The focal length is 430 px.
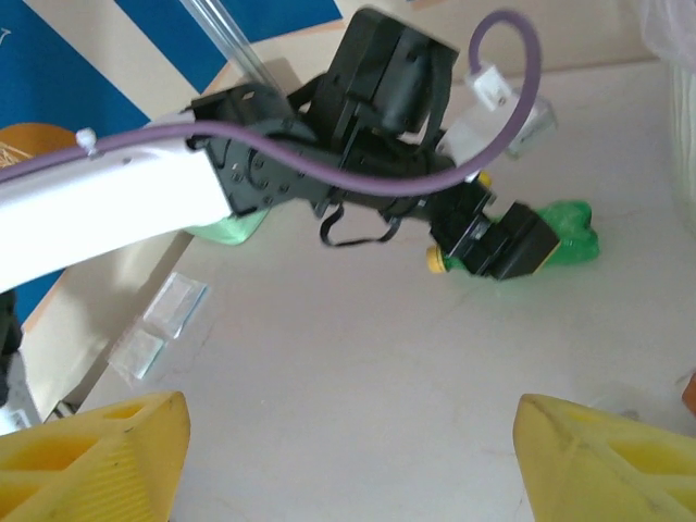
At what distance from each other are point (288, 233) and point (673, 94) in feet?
1.63

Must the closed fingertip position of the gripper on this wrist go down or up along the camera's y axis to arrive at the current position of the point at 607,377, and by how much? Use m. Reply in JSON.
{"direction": "down", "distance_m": 0.063}

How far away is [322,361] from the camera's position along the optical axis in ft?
1.65

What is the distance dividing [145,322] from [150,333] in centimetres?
3.5

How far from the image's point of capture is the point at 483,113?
0.32 m

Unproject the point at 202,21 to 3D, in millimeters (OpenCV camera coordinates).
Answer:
(-272, -455, 804)

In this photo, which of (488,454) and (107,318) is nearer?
(488,454)

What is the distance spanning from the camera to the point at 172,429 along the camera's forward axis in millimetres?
87

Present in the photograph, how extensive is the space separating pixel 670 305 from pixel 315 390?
351mm

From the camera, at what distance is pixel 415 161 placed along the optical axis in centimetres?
30.2

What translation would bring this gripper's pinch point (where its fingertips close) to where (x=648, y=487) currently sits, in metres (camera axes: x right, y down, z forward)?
(0.040, -0.003, -0.036)

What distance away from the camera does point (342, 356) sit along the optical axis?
0.49 m

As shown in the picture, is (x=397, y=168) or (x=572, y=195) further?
(x=572, y=195)

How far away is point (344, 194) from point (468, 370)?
0.23 m

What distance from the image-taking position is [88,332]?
749mm

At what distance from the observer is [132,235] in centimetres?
25.4

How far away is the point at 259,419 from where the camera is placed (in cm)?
50.3

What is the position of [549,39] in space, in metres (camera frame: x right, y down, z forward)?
(0.272, -0.296, 0.566)

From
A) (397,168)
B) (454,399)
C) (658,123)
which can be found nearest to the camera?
(397,168)

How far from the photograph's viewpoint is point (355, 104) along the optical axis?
0.849 ft

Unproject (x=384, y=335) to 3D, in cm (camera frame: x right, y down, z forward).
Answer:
(4.3, 8.4, 48.2)

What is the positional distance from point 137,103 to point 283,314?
0.48m

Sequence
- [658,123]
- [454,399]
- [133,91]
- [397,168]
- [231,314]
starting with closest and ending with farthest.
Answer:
[397,168] → [454,399] → [658,123] → [231,314] → [133,91]

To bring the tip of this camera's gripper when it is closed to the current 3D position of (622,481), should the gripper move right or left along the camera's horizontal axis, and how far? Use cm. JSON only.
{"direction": "right", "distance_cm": 3.8}

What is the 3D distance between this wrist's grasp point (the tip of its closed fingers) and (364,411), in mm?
370

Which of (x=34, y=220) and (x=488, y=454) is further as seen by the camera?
(x=488, y=454)

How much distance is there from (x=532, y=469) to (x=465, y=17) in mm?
650
